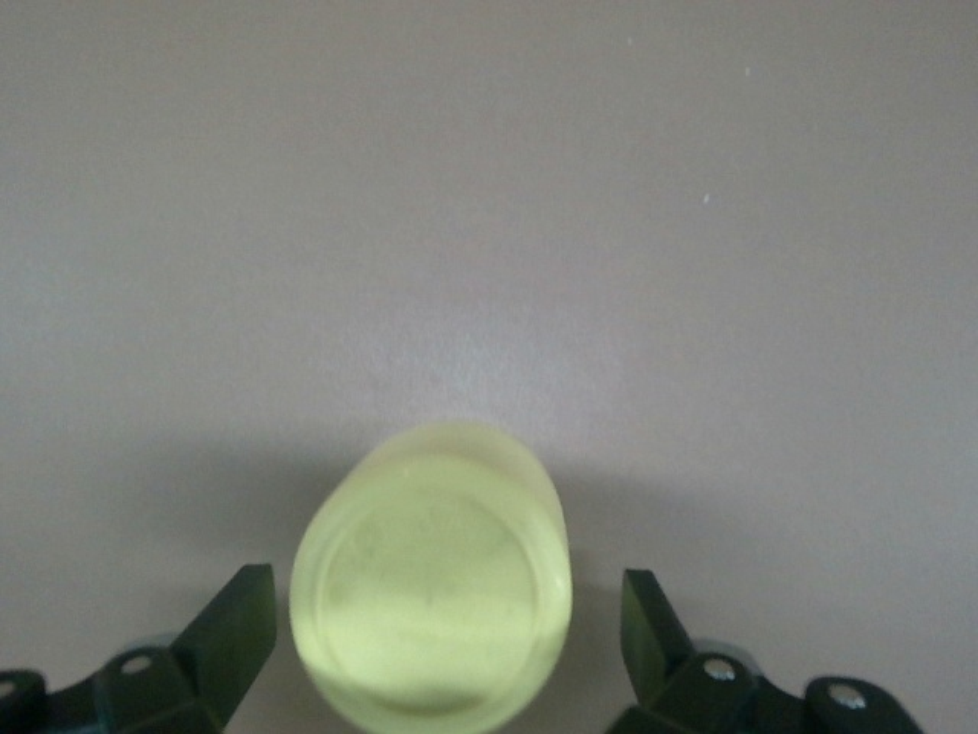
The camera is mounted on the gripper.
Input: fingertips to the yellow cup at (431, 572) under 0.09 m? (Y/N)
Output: Y
